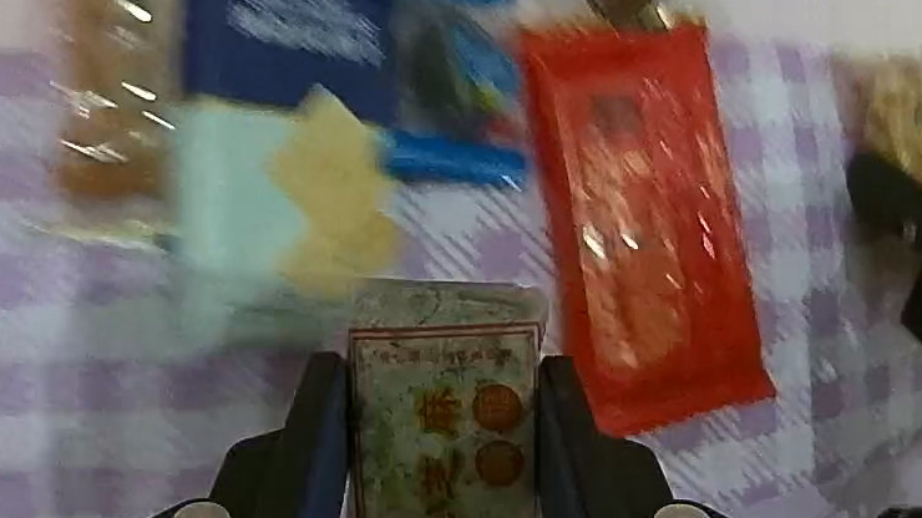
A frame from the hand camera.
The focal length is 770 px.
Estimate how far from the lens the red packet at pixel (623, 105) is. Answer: Approx. 8.2 inches
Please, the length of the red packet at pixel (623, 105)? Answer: Approx. 4.4 inches
